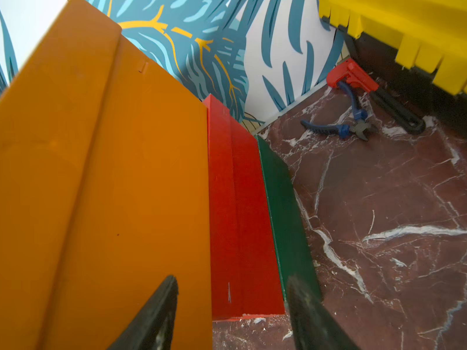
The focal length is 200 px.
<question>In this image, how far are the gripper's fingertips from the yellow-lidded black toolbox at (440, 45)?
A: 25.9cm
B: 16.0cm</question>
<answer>A</answer>
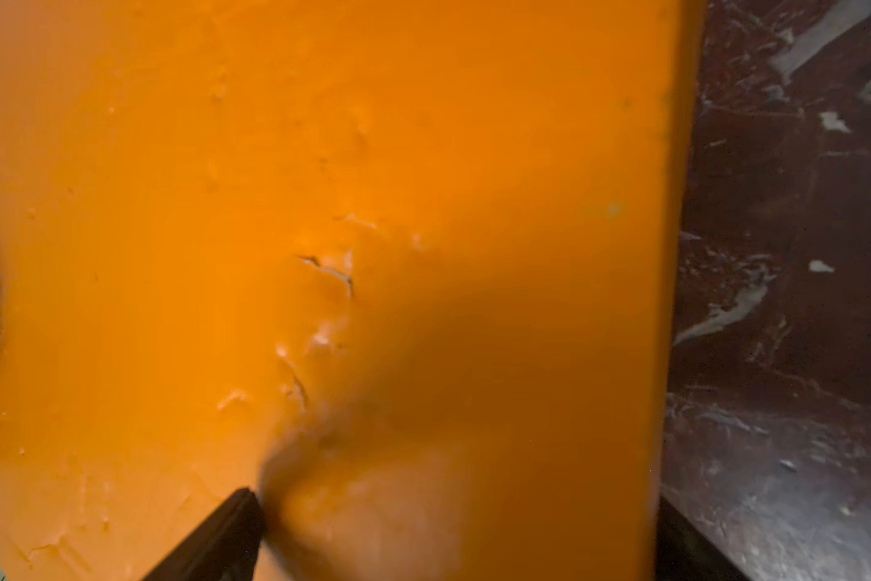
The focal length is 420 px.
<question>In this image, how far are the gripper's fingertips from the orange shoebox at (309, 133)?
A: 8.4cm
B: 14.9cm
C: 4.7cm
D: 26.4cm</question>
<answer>A</answer>
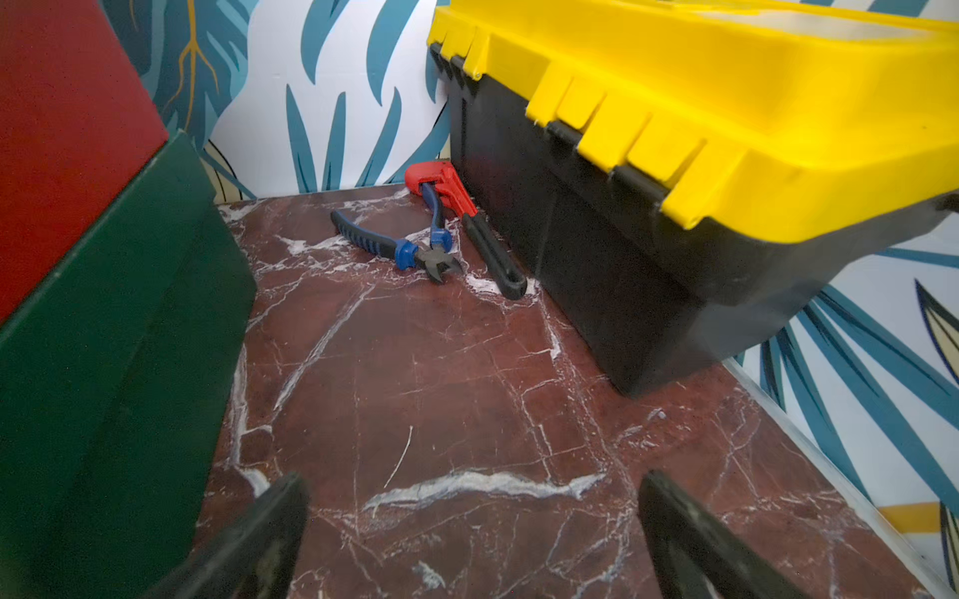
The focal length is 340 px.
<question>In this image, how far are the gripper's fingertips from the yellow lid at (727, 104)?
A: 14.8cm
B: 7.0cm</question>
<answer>A</answer>
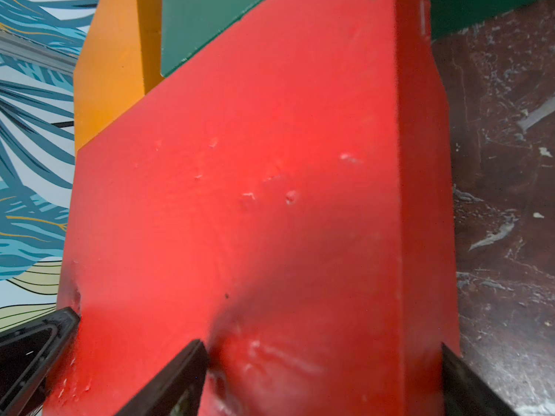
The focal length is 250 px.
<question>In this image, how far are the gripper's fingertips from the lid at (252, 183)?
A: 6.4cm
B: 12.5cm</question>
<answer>A</answer>
